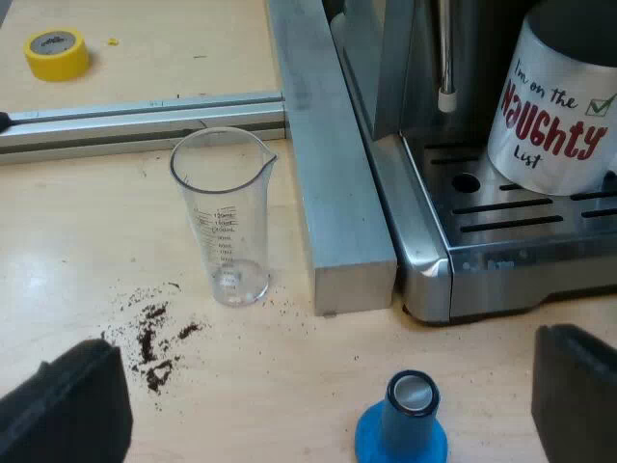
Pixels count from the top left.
- proximity winner the point at (421, 149) vs the point at (94, 93): the point at (421, 149)
- depth to the point at (180, 57): 23 inches
- farther from camera (the point at (571, 367) vs the point at (603, 116)): the point at (603, 116)
- the point at (430, 127)/the point at (482, 398) closer to camera: the point at (482, 398)
- the point at (421, 149) / the point at (571, 367) distance: 13 inches
